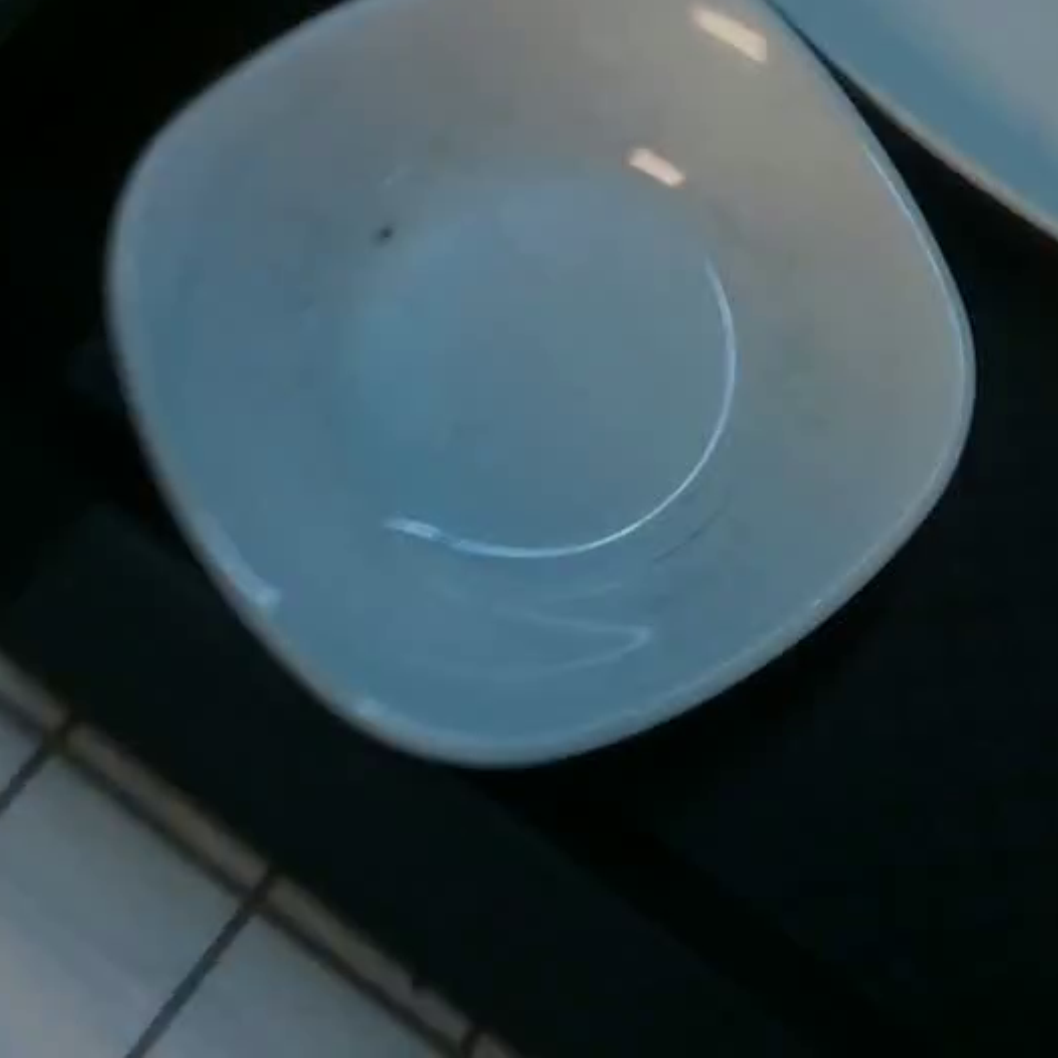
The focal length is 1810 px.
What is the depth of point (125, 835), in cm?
27.8
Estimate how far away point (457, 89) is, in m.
0.30
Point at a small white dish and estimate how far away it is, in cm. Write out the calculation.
Pixel: (544, 330)
Opposite edges: (197, 548), (871, 139)
Size in the image = √((871 - 197)² + (548 - 139)²) = 788 px
Physical size ≈ 12.6 cm
Distance = focal length · physical size / size in the image = 1810 · 12.6 / 788 = 28.9 cm
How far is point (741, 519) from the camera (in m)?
0.30
